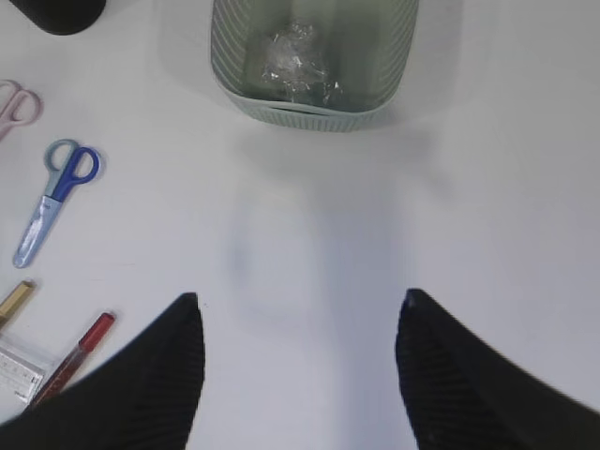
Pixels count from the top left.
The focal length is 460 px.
In the image from the wrist camera, what shift lines the gripper up on the crumpled plastic sheet at (298, 64), in mm?

7 millimetres to the right, 20 millimetres up

What forward advance puts the fingertips level with the crumpled plastic sheet at (298, 64), in mm?

322 millimetres

